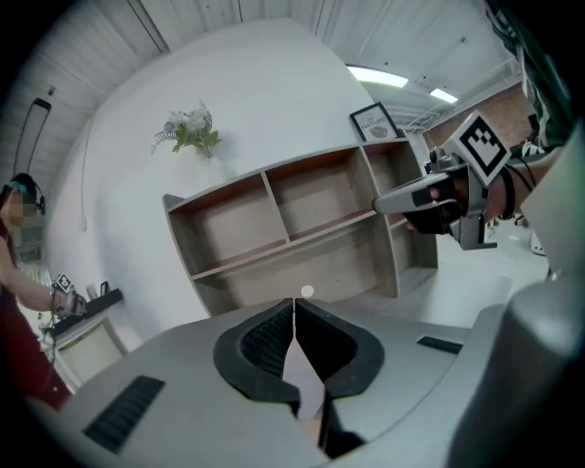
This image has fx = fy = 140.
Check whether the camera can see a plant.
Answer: yes
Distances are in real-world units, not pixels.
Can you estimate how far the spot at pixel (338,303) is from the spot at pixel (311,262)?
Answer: 20.7 centimetres
